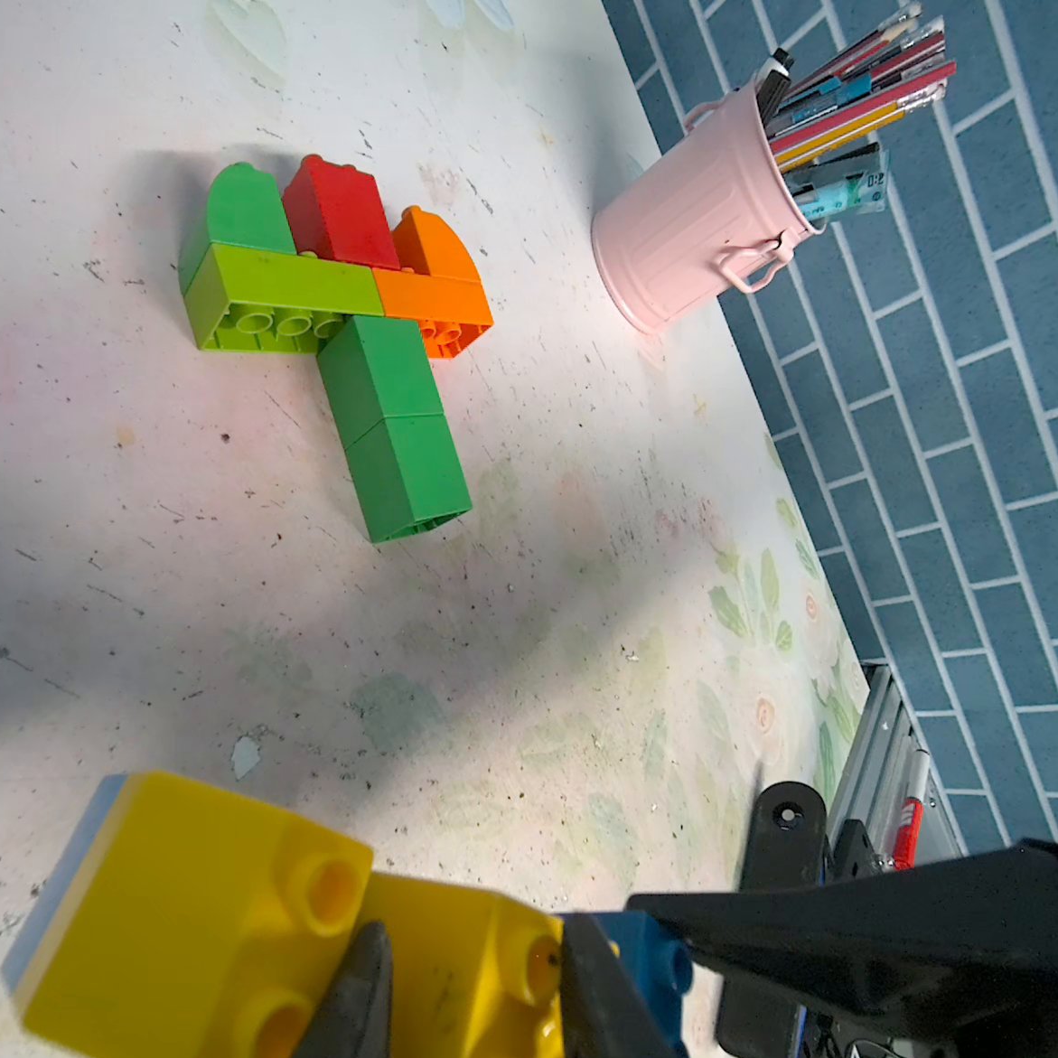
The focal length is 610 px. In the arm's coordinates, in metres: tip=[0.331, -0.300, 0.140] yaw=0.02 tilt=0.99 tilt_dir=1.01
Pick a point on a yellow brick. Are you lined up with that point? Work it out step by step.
Yellow brick: pixel (463, 985)
Where the gripper would land, going straight down: (475, 926)
Gap right in the picture ≈ -0.010 m
Gap up in the picture ≈ -0.004 m
Picture right, in the arm's axes = (cos(yaw), sin(yaw)) = (cos(0.02), sin(0.02)) = (1.000, 0.020)
Picture up, in the arm's axes = (-sin(yaw), cos(yaw)) = (-0.020, 1.000)
Move = gap right * picture right + gap up * picture up = -0.010 * (1.000, 0.020) + (-0.004) * (-0.020, 1.000) = (-0.010, -0.004) m
Goal = tip + move = (0.331, -0.300) + (-0.010, -0.004) = (0.321, -0.304) m
Distance to move = sqrt((-0.010)^2 + (-0.004)^2) = 0.011 m
Lined up (within 0.02 m)? 0.011 < 0.02, so yes
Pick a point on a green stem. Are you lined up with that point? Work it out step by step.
Green stem: pixel (395, 420)
Where the gripper would land, going straight down: (475, 926)
Gap right in the picture ≈ 0.041 m (measured parallel to the ground, though from here the point appears left of the landing spot)
Gap up in the picture ≈ 0.145 m
Picture right, in the arm's axes = (cos(yaw), sin(yaw)) = (cos(0.02), sin(0.02)) = (1.000, 0.020)
Picture up, in the arm's axes = (-sin(yaw), cos(yaw)) = (-0.020, 1.000)
Move = gap right * picture right + gap up * picture up = 0.041 * (1.000, 0.020) + 0.145 * (-0.020, 1.000) = (0.038, 0.146) m
Goal = tip + move = (0.331, -0.300) + (0.038, 0.146) = (0.369, -0.154) m
Distance to move = sqrt(0.038^2 + 0.146^2) = 0.151 m
Lined up (within 0.02 m)? 0.151 >= 0.02, so no
